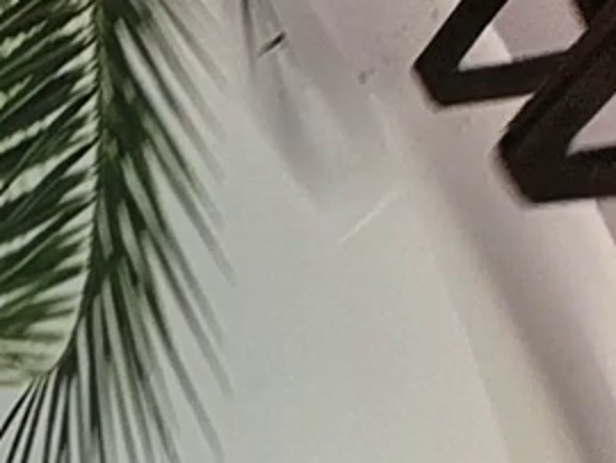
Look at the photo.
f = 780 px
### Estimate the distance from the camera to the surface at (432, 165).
31.0 cm

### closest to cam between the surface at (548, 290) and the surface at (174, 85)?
the surface at (174, 85)

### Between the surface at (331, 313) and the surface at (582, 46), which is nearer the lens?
the surface at (582, 46)

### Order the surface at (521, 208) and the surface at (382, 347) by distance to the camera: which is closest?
the surface at (382, 347)

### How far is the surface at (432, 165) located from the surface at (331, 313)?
14.2 cm

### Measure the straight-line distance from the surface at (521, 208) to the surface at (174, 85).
22.4 cm

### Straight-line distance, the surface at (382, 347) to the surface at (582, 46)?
8.8 cm

